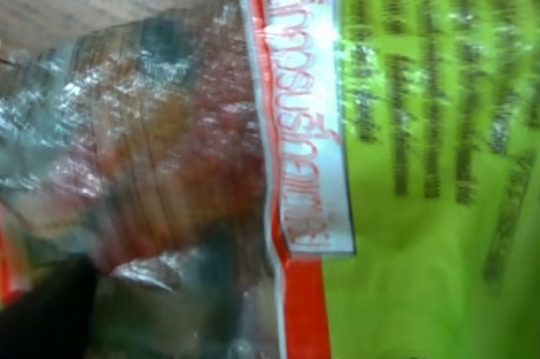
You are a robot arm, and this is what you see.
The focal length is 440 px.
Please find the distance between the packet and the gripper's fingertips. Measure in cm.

3.9 cm.

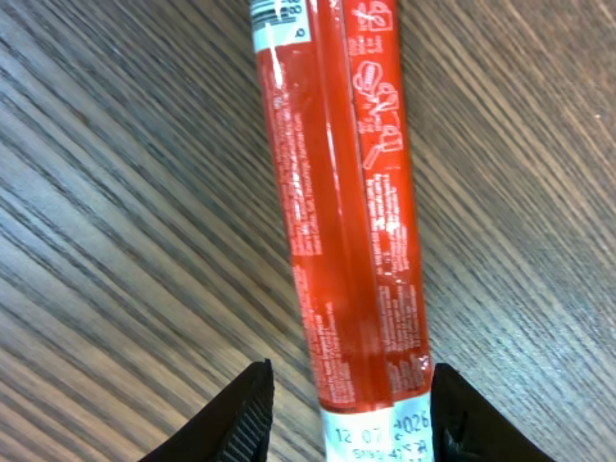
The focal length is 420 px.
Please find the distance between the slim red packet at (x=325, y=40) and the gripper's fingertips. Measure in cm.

7.2 cm.

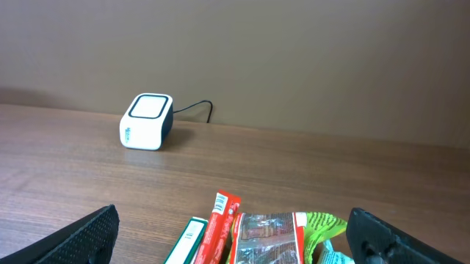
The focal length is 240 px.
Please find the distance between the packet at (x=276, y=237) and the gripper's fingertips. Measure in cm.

16.9 cm.

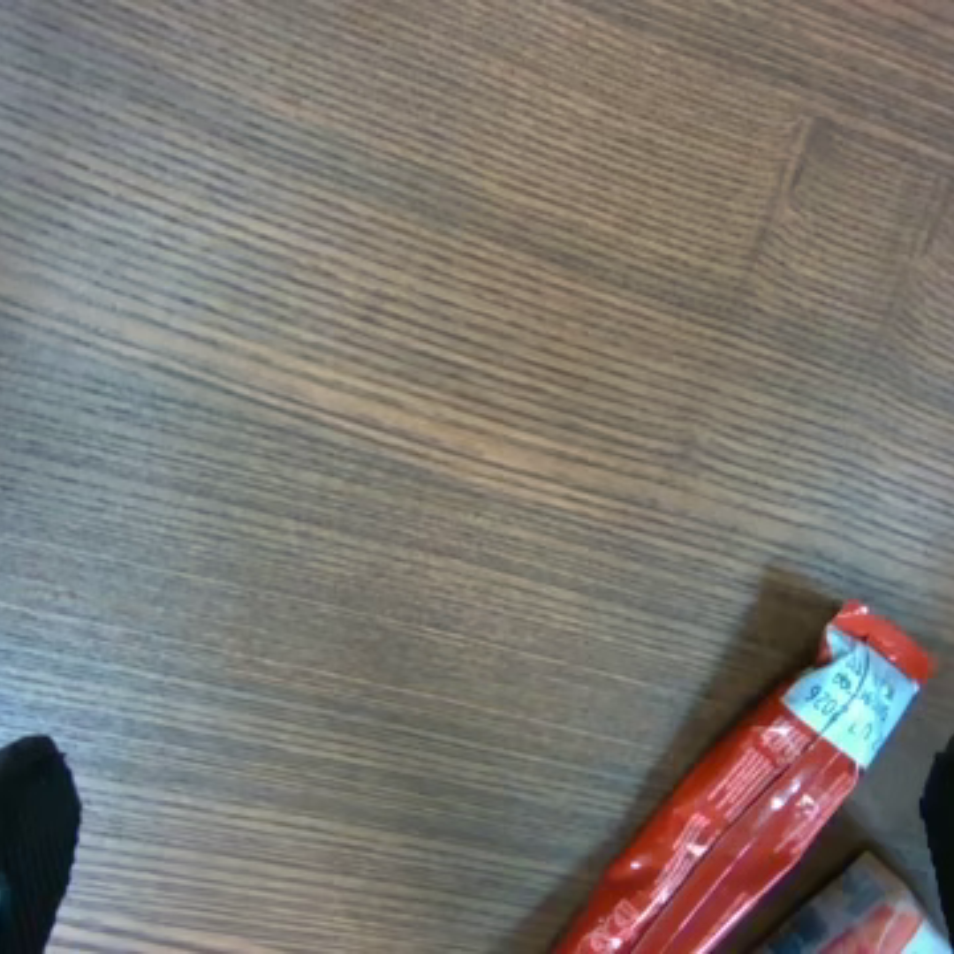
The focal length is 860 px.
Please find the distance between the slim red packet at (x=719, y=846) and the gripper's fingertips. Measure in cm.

12.5 cm.

